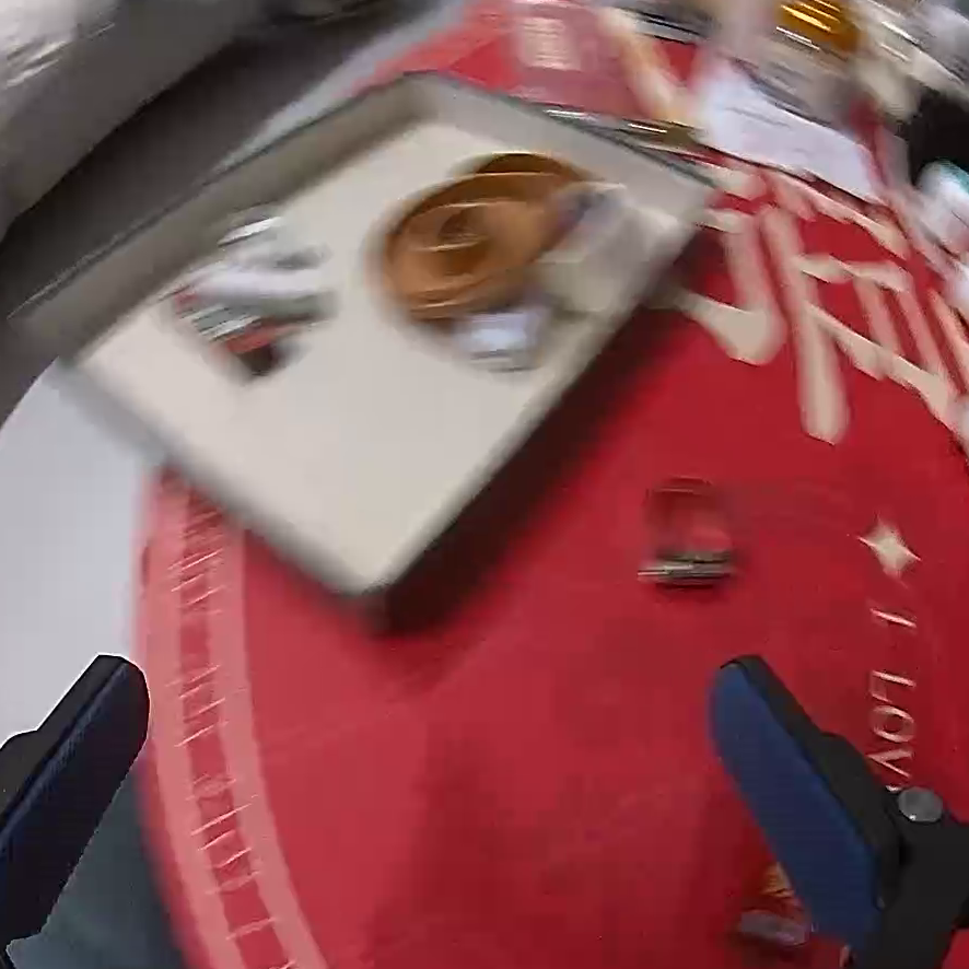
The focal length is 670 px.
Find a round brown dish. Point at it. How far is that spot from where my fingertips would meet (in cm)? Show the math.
Where the fingertips would meet: pixel (426, 647), depth ≈ 13.1 cm
Round brown dish: pixel (465, 245), depth ≈ 26.7 cm
Forward = object depth - fingertip depth = 26.7 - 13.1 = 13.6 cm
Right of the fingertips ≈ 1.6 cm
Down from the fingertips ≈ -12.8 cm
Total distance = √(forward² + right² + down²) = √(13.6² + 1.6² + (-12.8)²) = 18.7 cm
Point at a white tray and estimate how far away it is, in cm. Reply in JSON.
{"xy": [349, 457], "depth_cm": 24.6}
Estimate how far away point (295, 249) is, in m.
0.298
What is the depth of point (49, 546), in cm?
69.9
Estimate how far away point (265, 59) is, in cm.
141.1
